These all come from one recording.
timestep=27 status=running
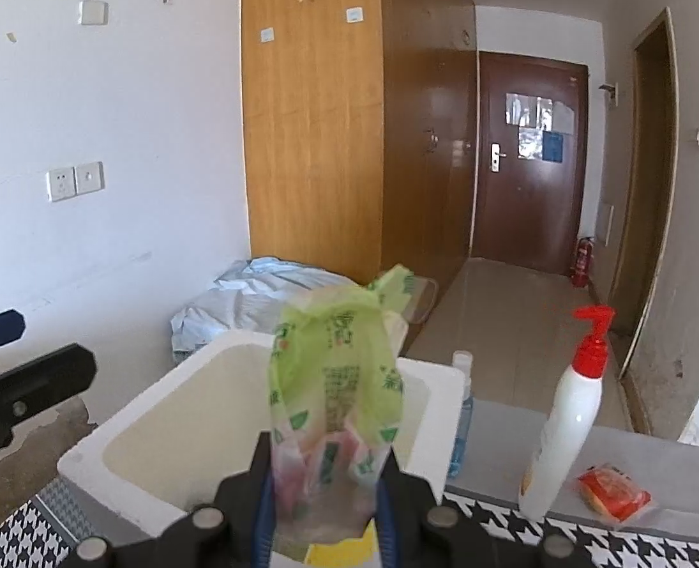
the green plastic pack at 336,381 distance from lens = 4 inches
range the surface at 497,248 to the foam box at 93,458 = 150 inches
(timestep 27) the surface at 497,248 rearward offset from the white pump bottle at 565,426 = 132 inches
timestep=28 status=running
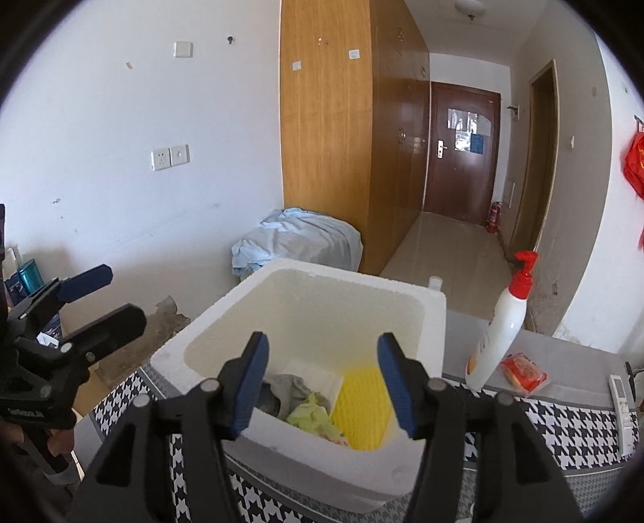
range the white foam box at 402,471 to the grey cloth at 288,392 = 7 inches
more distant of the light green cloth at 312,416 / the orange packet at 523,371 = the orange packet
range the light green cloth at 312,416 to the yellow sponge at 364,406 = 2 inches
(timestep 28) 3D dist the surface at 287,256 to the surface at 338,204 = 19 inches
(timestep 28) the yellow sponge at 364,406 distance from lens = 9 inches
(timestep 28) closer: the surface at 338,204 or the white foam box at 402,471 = the white foam box at 402,471
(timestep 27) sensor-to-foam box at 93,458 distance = 6 inches
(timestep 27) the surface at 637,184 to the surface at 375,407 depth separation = 74 inches
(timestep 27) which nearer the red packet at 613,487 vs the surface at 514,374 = the red packet at 613,487
